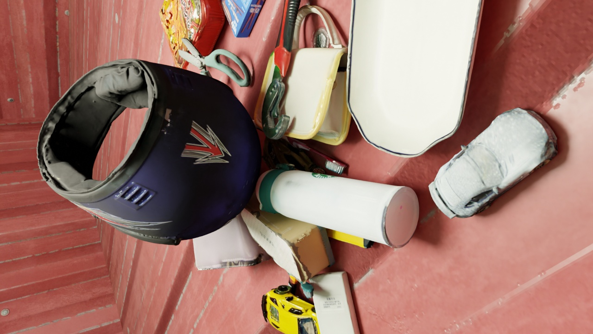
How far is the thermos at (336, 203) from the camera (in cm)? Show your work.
Edge pixels: (256, 195), (418, 219)
Actual size across the line of sight ≈ 20.5 cm
Apparent size = √((418 - 256)² + (219 - 195)²) = 164 px
Focal length ≈ 430 px
Depth = focal length × actual size / apparent size = 430 × 20.5 / 164 = 53.8 cm
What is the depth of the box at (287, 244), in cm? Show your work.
Edge pixels: (249, 202), (333, 264)
Actual size across the line of sight ≈ 15.6 cm
Apparent size = √((333 - 249)² + (264 - 202)²) = 104 px
Depth = focal length × actual size / apparent size = 430 × 15.6 / 104 = 64.5 cm
